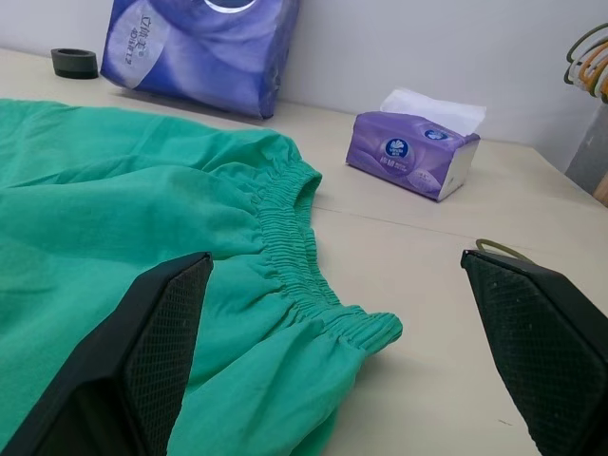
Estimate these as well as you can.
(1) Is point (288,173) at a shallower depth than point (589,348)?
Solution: No
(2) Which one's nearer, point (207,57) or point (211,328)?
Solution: The closer one is point (211,328).
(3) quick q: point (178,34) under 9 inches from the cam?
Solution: No
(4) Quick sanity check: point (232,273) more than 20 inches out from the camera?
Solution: No
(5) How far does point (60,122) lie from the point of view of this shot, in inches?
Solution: Around 14.3 inches.
